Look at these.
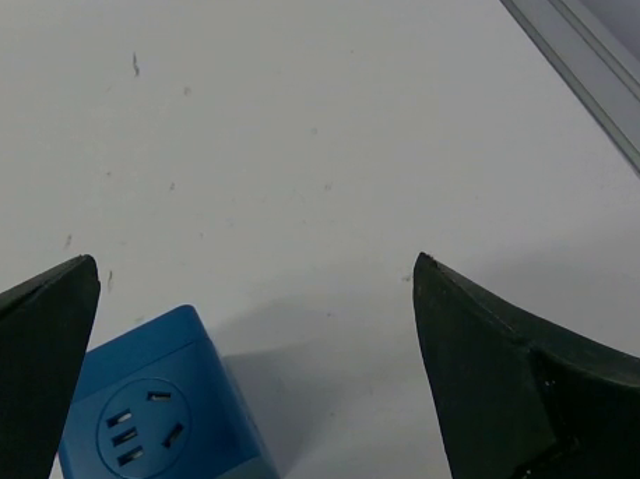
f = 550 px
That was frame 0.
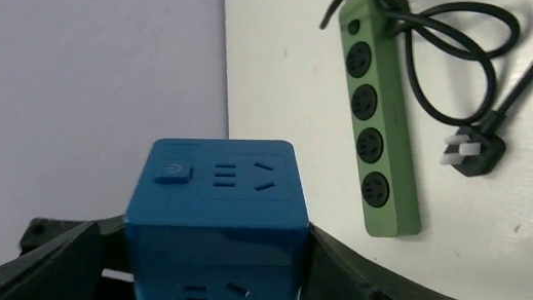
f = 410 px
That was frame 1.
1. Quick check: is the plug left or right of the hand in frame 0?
left
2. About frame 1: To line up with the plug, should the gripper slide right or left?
right
